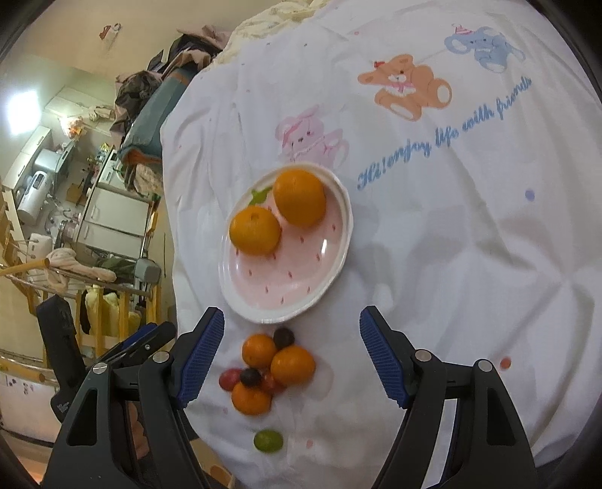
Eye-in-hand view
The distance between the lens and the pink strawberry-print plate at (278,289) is 10.5 in.
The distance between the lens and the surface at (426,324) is 6.1 in.
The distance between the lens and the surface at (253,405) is 8.1 in.
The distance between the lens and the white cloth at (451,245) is 6.3 in.
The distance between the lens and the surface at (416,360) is 2.8 in.
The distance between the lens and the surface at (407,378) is 2.6 in.
